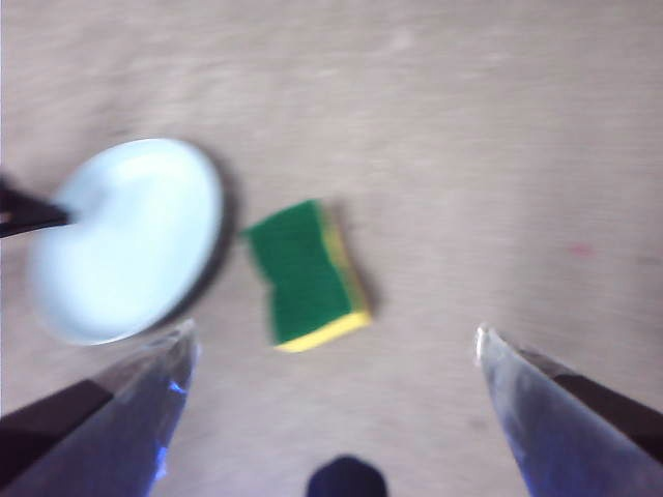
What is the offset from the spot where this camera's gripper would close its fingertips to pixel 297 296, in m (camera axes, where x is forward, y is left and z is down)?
(0.197, 0.030, 0.009)

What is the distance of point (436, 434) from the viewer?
29.9cm

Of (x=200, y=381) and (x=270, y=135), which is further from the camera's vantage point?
(x=270, y=135)

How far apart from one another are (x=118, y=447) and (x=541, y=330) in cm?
27.2

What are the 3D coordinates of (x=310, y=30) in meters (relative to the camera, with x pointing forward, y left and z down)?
(0.478, 0.030, -0.221)

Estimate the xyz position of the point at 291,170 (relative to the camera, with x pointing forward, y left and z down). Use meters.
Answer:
(0.419, 0.043, -0.069)

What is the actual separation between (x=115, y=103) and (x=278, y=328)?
378 millimetres

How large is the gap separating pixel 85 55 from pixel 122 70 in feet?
0.280

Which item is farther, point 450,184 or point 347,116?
point 347,116

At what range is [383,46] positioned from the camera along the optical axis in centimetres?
43.6

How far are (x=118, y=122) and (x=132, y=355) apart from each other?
19.46 inches

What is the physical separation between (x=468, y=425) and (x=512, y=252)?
11.9 cm

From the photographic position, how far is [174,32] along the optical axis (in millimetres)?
554

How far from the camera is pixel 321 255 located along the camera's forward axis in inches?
13.26

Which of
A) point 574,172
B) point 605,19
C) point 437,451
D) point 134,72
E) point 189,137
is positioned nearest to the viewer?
point 437,451

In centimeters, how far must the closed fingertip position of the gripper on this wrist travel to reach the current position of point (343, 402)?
21.0

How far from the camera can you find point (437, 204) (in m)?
0.358

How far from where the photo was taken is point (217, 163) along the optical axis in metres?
0.453

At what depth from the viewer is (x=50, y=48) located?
63.7 cm

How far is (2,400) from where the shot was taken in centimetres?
43.3

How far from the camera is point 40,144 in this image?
56.1cm

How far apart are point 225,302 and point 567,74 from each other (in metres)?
0.326

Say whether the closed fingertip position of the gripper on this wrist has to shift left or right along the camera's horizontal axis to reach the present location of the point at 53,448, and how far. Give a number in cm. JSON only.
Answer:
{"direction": "left", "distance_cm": 4.4}

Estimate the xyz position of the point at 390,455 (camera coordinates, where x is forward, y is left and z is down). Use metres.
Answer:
(0.304, -0.033, 0.135)

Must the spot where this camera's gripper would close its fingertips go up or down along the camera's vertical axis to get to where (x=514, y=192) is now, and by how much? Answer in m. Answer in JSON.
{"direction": "up", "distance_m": 0.066}

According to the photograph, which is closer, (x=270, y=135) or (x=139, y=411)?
(x=139, y=411)

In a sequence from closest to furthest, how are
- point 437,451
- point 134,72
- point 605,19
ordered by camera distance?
point 437,451 → point 605,19 → point 134,72
